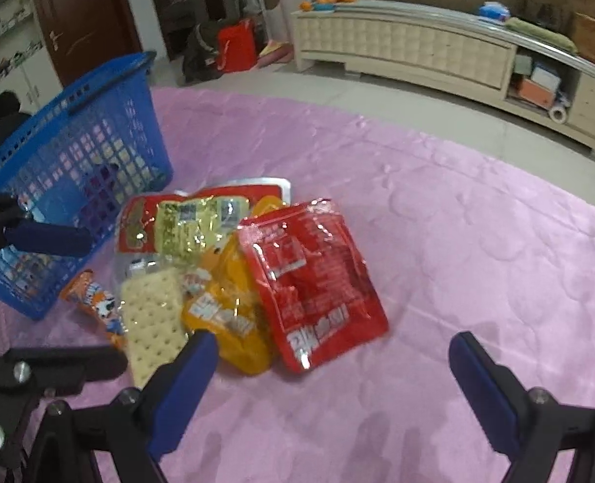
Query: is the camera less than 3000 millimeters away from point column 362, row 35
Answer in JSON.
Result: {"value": true}
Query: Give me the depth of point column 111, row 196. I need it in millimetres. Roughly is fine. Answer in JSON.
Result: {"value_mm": 218}
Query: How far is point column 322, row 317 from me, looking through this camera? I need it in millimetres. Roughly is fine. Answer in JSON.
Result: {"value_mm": 147}
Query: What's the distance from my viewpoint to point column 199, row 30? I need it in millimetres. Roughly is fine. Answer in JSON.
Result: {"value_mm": 1452}
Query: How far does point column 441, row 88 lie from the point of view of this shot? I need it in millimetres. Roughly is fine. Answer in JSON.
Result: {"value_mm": 1113}
